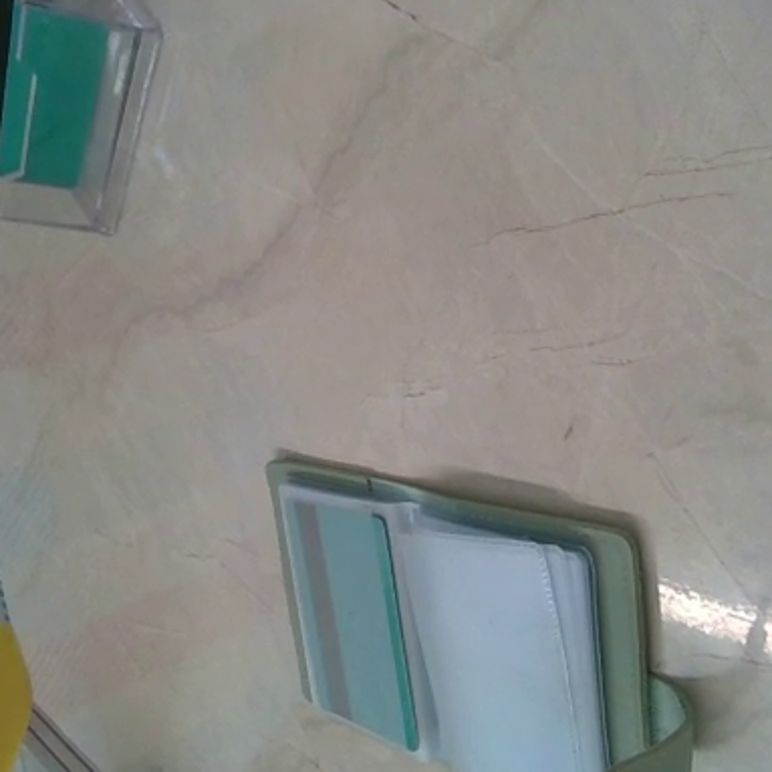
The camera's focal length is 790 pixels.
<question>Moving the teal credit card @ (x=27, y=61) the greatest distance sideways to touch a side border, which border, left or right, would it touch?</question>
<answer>right</answer>
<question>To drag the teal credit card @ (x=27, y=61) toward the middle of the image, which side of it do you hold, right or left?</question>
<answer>right</answer>
